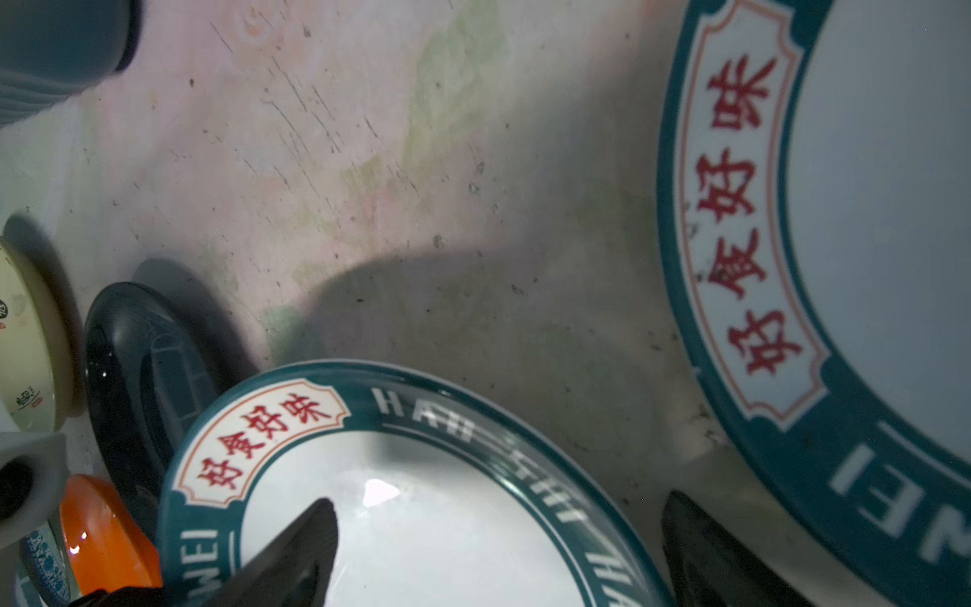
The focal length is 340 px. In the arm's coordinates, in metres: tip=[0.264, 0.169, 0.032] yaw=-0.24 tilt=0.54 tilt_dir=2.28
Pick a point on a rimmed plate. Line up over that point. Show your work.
Rimmed plate: pixel (473, 519)
Going straight down, the gripper lands at: (503, 493)
Gap right in the image ≈ -0.012 m
Gap up in the image ≈ -0.014 m
Image right, in the arm's axes = (cos(yaw), sin(yaw)) = (cos(-0.24), sin(-0.24)) = (0.971, -0.238)
Image up, in the arm's axes = (-sin(yaw), cos(yaw)) = (0.238, 0.971)
Move = gap right × image right + gap up × image up = -0.012 × (0.971, -0.238) + (-0.014) × (0.238, 0.971) = (-0.015, -0.011) m
New position = tip + move = (0.264, 0.169) + (-0.015, -0.011) = (0.249, 0.158) m
Distance to move = √((-0.015)² + (-0.011)²) = 0.019 m
Lined up already (within 0.02 m)? 0.019 < 0.02, so yes
